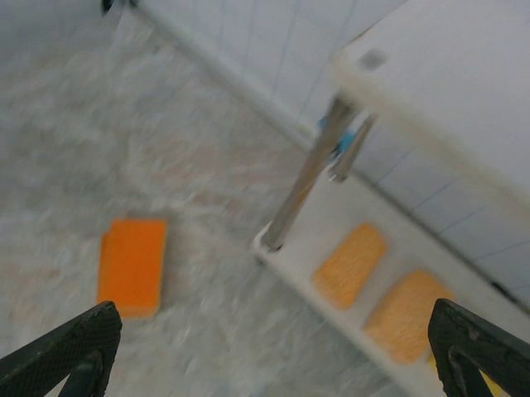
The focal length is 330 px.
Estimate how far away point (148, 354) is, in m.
0.393
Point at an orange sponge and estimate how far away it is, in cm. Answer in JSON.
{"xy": [131, 258], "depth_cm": 40.4}
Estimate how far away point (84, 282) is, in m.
0.417
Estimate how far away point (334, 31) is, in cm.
47.1
